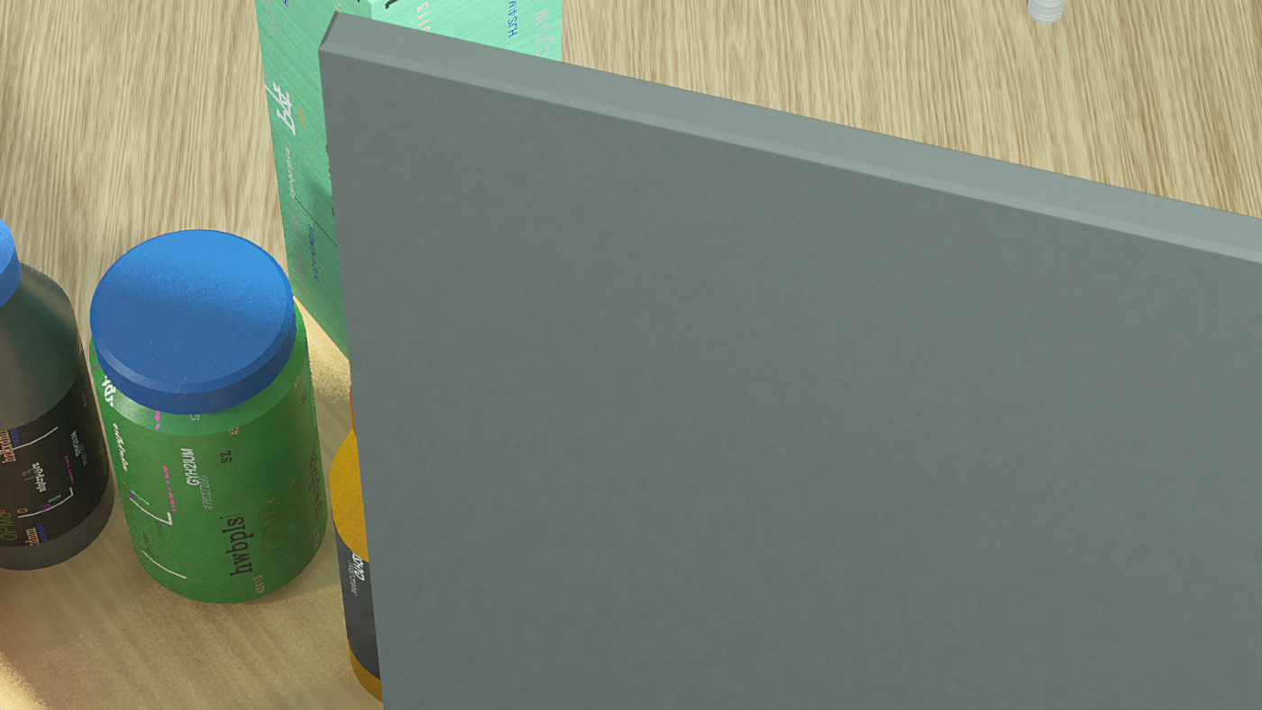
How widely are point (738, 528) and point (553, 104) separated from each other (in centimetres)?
10.9

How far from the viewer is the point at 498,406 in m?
0.482

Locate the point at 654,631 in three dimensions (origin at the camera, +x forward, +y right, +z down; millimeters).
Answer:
(531, 5, 52)

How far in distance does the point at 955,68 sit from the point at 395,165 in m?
1.766

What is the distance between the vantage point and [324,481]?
3.027 ft

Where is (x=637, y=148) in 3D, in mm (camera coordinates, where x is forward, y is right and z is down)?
(415, 1, -31)

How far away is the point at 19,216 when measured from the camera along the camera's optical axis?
206.2 centimetres

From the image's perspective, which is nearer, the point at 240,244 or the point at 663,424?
the point at 663,424

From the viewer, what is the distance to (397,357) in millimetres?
478

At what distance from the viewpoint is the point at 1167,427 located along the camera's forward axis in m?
0.436

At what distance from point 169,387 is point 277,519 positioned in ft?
0.264

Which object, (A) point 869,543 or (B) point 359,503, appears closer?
(A) point 869,543

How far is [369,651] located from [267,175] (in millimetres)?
1271

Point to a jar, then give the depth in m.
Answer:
[209,414], 0.808 m

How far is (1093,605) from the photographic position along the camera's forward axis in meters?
0.482

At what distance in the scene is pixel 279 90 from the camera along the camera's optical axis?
867 mm

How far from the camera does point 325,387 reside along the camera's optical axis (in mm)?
944

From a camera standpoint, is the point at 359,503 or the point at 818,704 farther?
the point at 359,503
